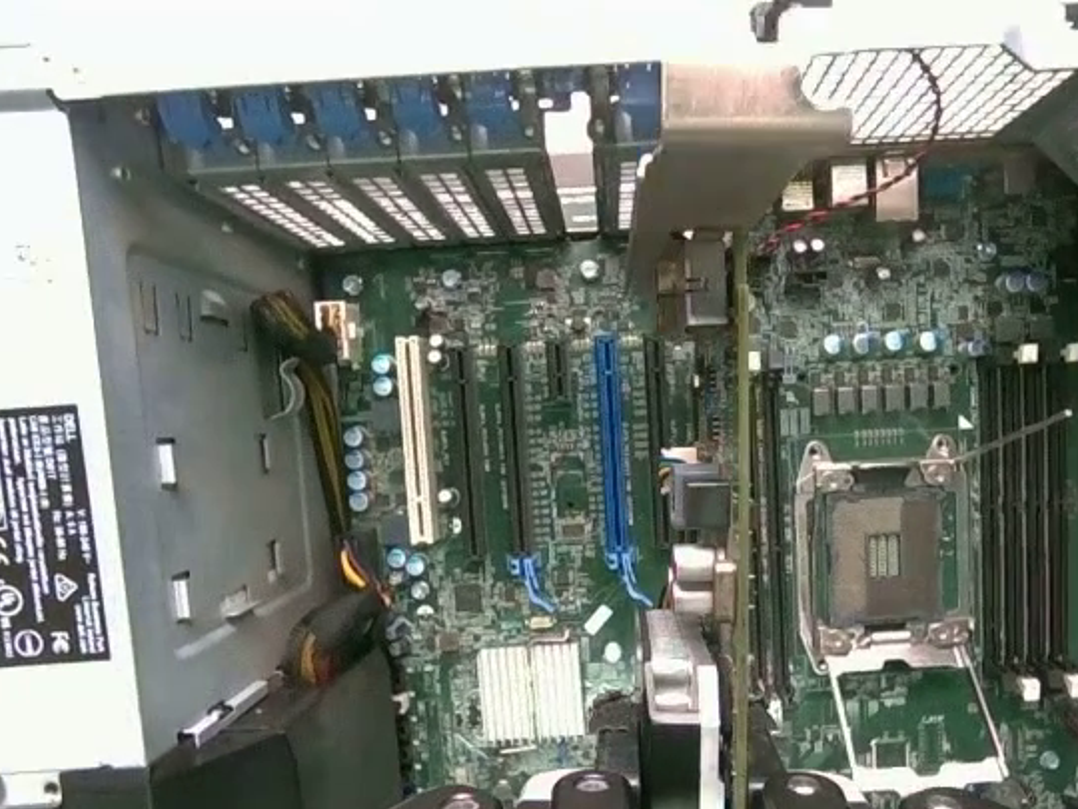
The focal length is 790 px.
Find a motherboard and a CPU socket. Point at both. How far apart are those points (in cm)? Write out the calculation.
Motherboard: at (538, 430), depth ≈ 33.8 cm
CPU socket: at (873, 604), depth ≈ 34.5 cm
Offset in the image plane ≈ 16.5 cm
Depth offset = 34.5 − 33.8 = 0.7 cm
Straight-line distance = √(offset in the image plane² + depth offset²) = √(16.5² + 0.7²) = 16.5 cm
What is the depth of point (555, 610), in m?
0.343
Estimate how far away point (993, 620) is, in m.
0.345
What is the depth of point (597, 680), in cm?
34.5
